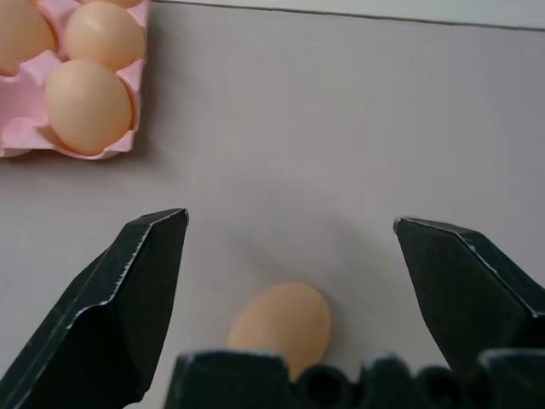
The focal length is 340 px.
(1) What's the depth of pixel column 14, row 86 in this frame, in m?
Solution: 0.180
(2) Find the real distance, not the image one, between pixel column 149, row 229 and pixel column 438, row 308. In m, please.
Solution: 0.069
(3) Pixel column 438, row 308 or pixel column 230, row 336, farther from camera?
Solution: pixel column 230, row 336
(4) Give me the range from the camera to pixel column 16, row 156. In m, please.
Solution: 0.191
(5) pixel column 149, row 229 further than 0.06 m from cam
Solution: yes
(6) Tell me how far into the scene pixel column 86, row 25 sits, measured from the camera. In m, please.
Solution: 0.180
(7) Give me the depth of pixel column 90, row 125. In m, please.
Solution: 0.168
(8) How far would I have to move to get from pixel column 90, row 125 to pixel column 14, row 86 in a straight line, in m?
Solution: 0.055
